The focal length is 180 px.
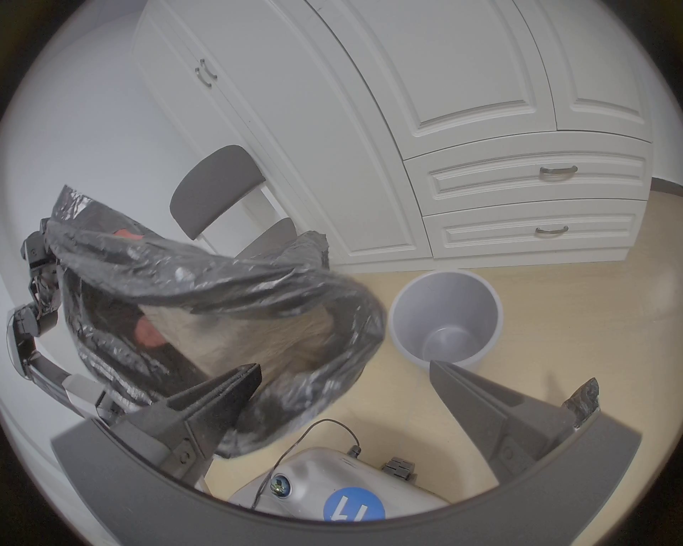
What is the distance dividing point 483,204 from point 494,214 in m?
0.049

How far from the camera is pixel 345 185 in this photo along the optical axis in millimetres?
548

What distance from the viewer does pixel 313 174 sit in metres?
0.558

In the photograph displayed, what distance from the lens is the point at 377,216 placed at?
60.0cm

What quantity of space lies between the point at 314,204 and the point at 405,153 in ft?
1.219

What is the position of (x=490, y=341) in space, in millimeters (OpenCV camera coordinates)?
(249, 113, 241)

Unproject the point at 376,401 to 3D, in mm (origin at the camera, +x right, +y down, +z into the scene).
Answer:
(107, 385, 481)

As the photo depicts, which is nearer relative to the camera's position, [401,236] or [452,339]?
[452,339]

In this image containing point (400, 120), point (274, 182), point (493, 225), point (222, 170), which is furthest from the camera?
point (274, 182)

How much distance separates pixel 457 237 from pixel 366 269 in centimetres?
43.3

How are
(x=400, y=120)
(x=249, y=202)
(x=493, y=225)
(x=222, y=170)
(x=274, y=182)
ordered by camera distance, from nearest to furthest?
1. (x=400, y=120)
2. (x=493, y=225)
3. (x=222, y=170)
4. (x=274, y=182)
5. (x=249, y=202)

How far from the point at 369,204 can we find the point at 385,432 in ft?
2.259

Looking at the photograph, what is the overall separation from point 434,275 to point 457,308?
5.18 inches

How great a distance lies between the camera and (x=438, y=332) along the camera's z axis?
1.681 feet

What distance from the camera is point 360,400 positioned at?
505 millimetres

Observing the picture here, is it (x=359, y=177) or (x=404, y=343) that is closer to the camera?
(x=404, y=343)

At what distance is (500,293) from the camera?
1.576ft

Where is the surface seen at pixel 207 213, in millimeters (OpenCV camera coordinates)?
(-503, -226, 579)

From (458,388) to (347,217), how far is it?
64.3cm

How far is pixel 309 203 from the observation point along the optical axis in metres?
0.670

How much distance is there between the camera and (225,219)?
82.2 cm

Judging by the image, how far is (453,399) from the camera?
0.065 metres
